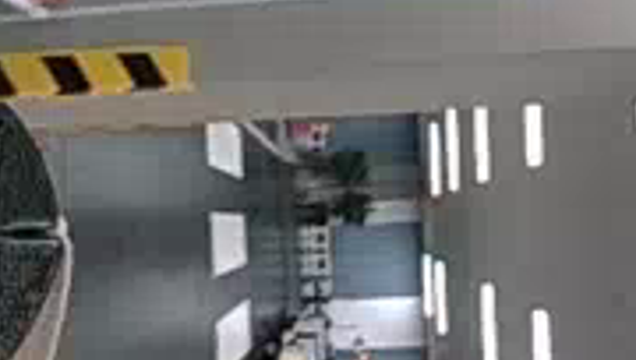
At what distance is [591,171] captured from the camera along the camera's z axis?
15.803 ft

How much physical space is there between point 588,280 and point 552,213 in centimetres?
92.3

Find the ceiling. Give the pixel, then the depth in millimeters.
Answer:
(609,344), 4508 millimeters

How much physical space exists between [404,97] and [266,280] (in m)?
7.863

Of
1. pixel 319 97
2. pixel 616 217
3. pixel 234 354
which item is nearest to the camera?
pixel 319 97

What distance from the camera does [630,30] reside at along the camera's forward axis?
5.928ft

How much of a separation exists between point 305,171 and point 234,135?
5.430 metres

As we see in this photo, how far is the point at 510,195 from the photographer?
23.821ft

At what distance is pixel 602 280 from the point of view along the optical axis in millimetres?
4638

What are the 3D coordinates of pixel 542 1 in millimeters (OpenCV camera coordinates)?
(524, -415, 1821)

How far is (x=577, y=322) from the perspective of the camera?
5162 mm

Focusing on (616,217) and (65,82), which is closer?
(65,82)

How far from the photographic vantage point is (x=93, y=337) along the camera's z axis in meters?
3.484

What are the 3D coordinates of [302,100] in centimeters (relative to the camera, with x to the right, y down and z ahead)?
(-4.6, -22.8, 224.5)

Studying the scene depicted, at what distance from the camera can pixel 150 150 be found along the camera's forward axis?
470.2 cm

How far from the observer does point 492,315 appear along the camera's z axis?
797.9cm

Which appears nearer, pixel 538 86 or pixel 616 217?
pixel 538 86

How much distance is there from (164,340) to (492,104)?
299.8 centimetres
